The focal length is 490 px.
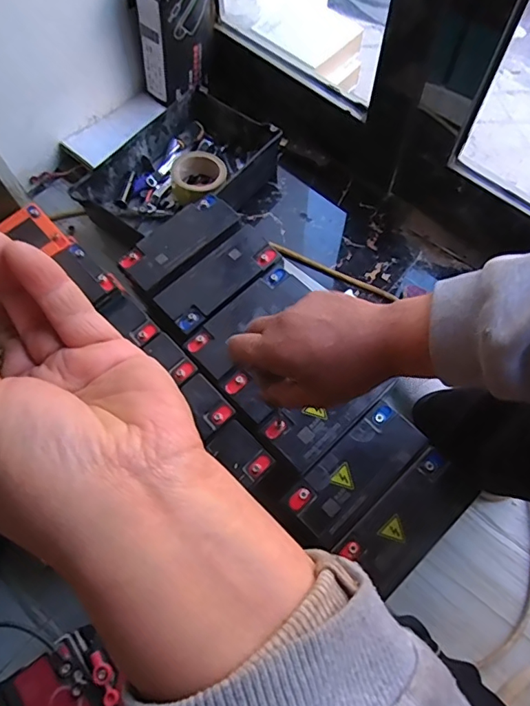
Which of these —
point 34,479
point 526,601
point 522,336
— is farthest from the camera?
point 526,601

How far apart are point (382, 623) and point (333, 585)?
20 millimetres

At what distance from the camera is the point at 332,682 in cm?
14.5

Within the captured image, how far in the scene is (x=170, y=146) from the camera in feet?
3.033

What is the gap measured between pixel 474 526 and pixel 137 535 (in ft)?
2.180

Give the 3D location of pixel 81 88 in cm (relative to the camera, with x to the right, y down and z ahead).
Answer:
(-33.4, -48.1, 88.8)

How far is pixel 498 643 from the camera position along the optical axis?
62.9 cm

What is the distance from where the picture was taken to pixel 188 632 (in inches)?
5.59

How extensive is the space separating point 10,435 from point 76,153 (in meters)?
0.880

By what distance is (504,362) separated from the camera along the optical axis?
10.88 inches

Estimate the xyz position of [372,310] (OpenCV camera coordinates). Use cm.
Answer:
(7.5, -3.0, 34.4)

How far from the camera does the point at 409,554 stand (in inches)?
20.55

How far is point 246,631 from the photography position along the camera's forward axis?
0.147m

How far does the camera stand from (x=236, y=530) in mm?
158

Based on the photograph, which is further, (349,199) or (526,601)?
(349,199)

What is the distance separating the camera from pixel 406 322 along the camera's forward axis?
317mm

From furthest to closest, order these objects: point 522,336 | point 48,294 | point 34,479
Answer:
point 522,336 → point 48,294 → point 34,479

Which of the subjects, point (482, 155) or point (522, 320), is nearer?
point (522, 320)

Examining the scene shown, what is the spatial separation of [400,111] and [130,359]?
0.995 metres

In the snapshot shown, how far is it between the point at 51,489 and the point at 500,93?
138.6cm

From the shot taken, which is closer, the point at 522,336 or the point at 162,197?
the point at 522,336

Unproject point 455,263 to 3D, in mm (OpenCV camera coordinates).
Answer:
(328, -154, 842)

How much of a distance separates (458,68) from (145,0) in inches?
25.89
